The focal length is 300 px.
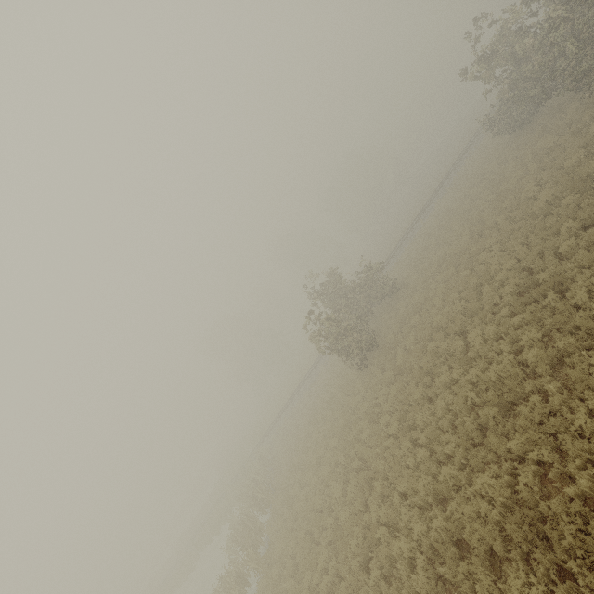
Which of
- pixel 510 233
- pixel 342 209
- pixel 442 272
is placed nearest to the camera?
pixel 510 233

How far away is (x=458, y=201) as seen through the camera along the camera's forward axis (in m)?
26.5

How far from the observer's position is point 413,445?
11.8 metres

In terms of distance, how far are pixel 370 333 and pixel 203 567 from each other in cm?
2864

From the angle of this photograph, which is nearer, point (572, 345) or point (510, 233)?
point (572, 345)

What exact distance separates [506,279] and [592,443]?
7552 millimetres

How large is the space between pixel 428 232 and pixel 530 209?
1391 centimetres

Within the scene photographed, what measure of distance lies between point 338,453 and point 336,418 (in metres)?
4.67

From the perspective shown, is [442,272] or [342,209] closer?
[442,272]

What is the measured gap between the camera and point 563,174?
547 inches

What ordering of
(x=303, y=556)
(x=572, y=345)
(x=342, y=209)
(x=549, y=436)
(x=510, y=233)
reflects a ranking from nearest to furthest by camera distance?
(x=549, y=436)
(x=572, y=345)
(x=303, y=556)
(x=510, y=233)
(x=342, y=209)

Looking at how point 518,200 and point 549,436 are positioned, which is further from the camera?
point 518,200

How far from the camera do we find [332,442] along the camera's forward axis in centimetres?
1762

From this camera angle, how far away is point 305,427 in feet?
80.7

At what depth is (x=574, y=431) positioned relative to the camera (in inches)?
275

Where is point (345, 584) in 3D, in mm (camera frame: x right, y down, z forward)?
(1648, 9717, 10047)

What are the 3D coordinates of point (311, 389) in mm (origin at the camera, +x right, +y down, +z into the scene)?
(1580, 10144, 32625)

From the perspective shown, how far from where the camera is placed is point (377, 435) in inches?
571

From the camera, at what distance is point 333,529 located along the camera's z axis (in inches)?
505
